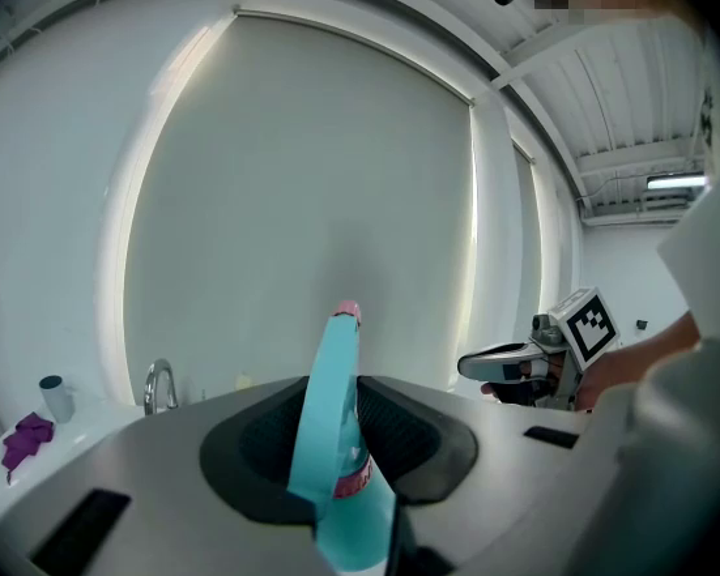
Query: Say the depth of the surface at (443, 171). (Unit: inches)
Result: 35.7 in.
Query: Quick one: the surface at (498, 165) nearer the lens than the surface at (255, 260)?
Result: No.
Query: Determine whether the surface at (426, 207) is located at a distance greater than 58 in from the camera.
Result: No.
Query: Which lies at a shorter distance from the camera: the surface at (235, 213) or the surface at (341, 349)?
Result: The surface at (341, 349).
